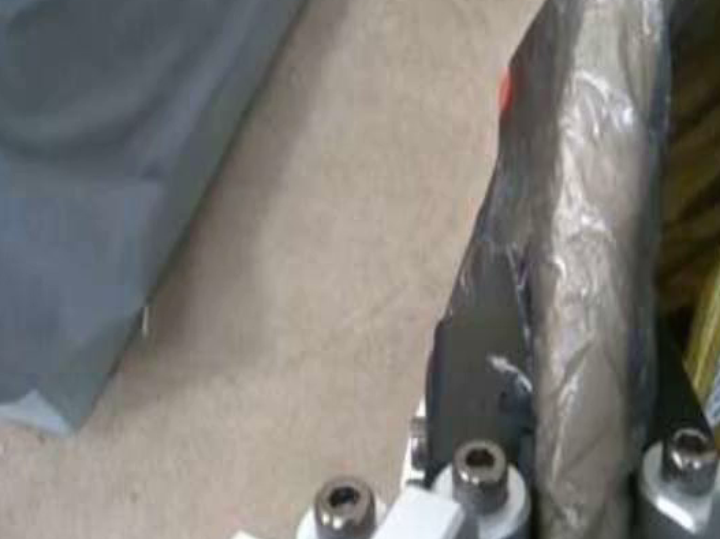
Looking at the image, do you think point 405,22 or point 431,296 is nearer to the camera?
point 431,296

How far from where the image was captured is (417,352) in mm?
587

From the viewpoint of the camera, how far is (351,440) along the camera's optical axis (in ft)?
1.838

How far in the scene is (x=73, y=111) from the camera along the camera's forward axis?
482mm

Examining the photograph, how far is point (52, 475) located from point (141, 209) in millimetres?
208

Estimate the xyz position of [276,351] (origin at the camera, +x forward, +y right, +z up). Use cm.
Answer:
(61.8, -7.1, -5.6)

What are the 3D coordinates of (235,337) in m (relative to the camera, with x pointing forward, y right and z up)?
(0.634, -0.110, -0.048)

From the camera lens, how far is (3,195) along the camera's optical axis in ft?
1.407

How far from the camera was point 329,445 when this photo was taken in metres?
0.562

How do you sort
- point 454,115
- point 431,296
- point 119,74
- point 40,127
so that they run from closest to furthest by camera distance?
1. point 40,127
2. point 119,74
3. point 431,296
4. point 454,115

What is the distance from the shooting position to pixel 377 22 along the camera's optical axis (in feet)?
2.668

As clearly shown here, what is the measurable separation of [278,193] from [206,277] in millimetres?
98

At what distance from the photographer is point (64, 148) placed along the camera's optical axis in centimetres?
47.4

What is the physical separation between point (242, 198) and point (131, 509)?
0.845 feet

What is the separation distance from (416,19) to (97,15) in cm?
40.6

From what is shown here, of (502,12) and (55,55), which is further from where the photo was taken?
(502,12)

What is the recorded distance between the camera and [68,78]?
1.560 feet

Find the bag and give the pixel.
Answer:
[584,257]
